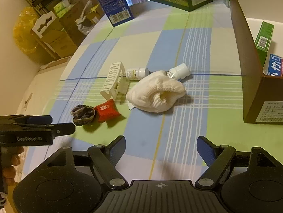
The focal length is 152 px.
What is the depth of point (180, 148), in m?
0.233
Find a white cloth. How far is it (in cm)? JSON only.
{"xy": [157, 94], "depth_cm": 24.1}
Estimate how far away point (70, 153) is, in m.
0.075
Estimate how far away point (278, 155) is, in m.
0.176
